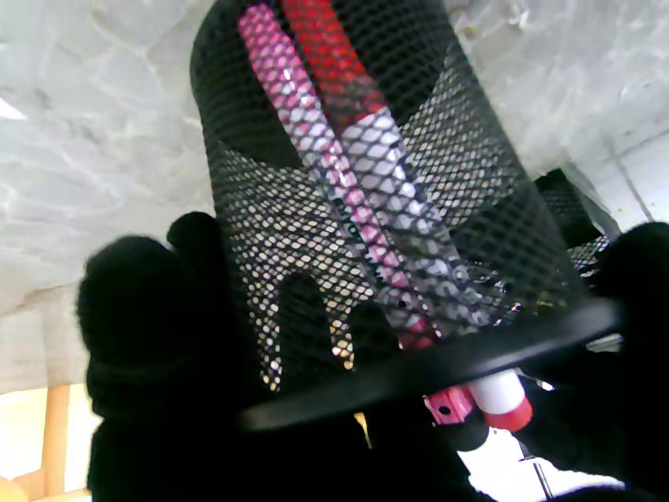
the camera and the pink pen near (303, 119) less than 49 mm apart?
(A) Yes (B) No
B

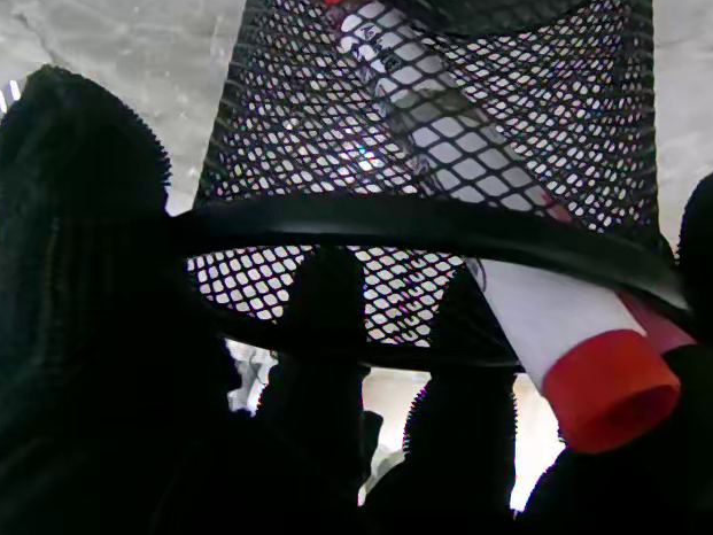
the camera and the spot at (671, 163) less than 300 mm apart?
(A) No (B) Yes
B

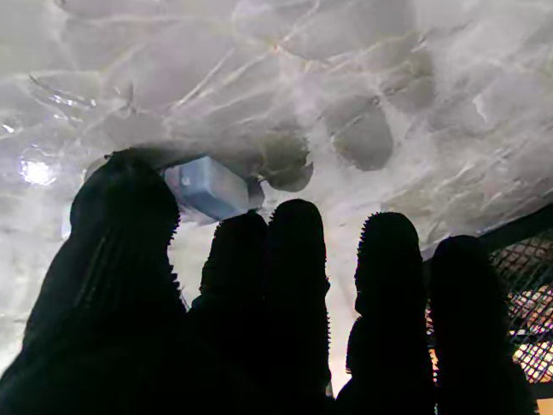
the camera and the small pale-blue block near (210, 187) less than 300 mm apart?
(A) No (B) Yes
B

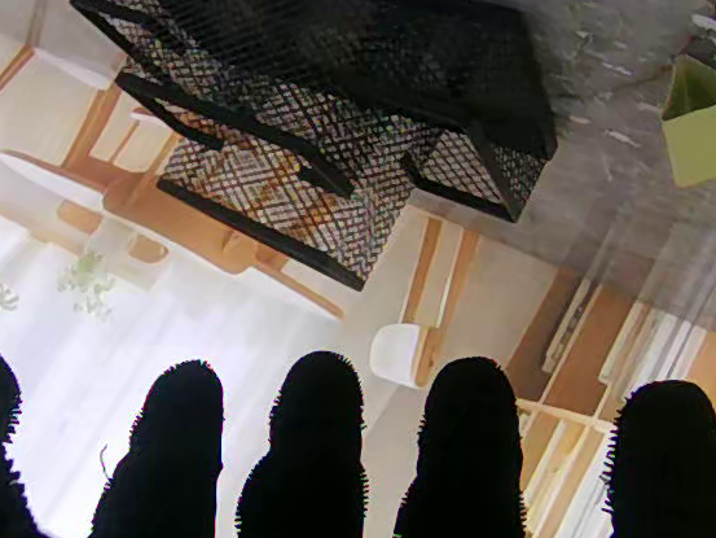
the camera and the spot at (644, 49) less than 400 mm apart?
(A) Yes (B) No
A

